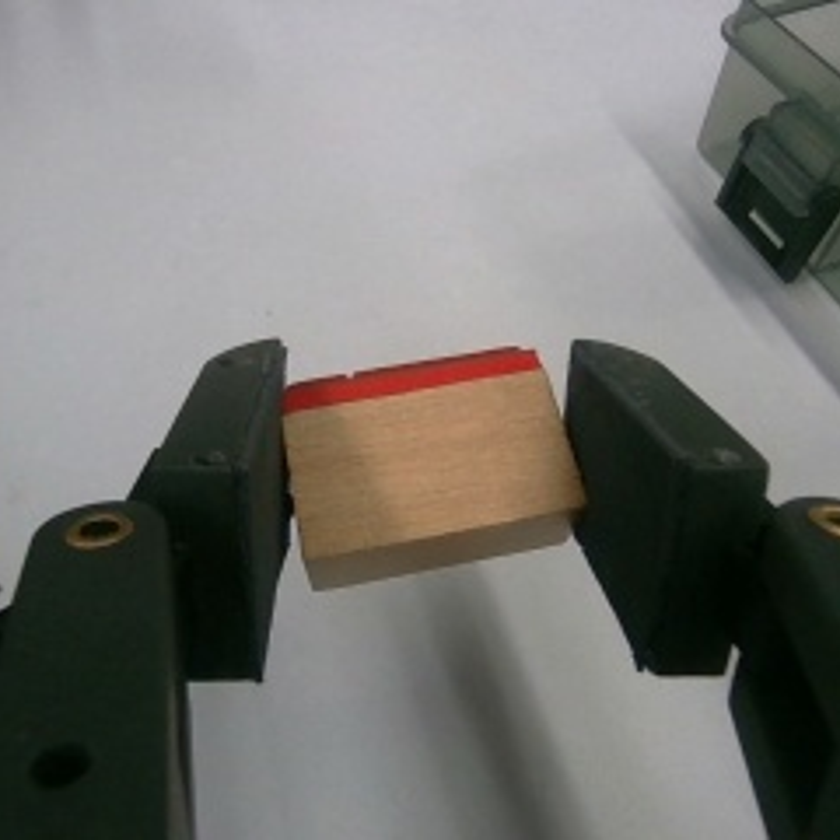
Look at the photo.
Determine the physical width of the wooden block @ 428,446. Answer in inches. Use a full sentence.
The width across the wooden block @ 428,446 works out to 1.4 in.
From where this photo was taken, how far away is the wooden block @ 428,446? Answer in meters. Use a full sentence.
The camera is separated from the wooden block @ 428,446 by 0.096 m.
